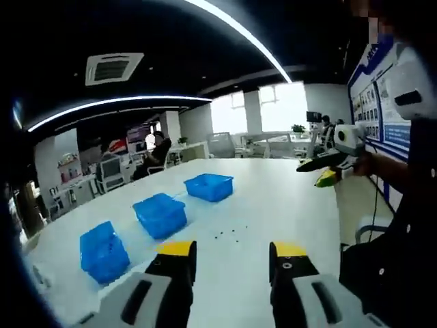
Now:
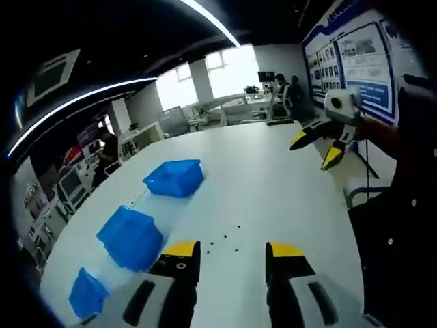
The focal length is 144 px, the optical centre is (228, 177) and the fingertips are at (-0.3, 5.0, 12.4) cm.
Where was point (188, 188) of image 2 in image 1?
[219, 196]
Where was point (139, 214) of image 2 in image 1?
[173, 201]
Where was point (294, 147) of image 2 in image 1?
[301, 169]
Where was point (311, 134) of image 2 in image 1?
[317, 162]
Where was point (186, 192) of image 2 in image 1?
[216, 199]
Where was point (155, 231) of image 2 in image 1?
[182, 215]
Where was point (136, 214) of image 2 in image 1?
[171, 200]
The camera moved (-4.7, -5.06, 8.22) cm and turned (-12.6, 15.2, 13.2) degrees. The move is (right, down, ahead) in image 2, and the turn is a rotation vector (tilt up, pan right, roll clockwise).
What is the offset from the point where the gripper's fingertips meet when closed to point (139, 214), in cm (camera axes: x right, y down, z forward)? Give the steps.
Same point in image 1: (173, 201)
Lens distortion: too large to triangulate
Depth ≈ 26.9 cm
Right of the camera ≈ -19.9 cm
Down from the camera ≈ 8.1 cm
From the fingertips = (right, down, depth) − fingertips = (-19.9, 8.1, 26.9) − (-0.3, 5.0, 12.4) = (-19.6, 3.1, 14.5) cm
Would closing now pinch that exact spot? no
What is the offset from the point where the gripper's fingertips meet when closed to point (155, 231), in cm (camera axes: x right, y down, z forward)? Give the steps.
Same point in image 1: (182, 215)
Lens distortion: too large to triangulate
Depth ≈ 24.6 cm
Right of the camera ≈ -14.7 cm
Down from the camera ≈ 10.7 cm
From the fingertips = (right, down, depth) − fingertips = (-14.7, 10.7, 24.6) − (-0.3, 5.0, 12.4) = (-14.4, 5.7, 12.2) cm
Would closing now pinch that exact spot? no
